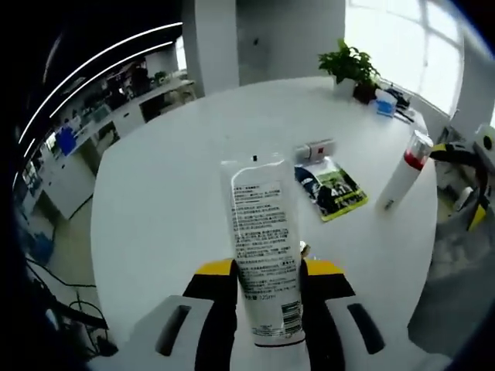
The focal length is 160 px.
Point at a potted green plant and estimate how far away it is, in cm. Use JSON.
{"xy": [349, 66], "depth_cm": 61.9}
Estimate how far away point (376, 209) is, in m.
0.265
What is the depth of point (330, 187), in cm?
30.1
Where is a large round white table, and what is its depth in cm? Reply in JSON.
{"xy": [162, 193], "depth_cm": 31.1}
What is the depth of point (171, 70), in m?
3.412
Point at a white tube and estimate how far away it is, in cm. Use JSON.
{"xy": [261, 255], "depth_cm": 9.6}
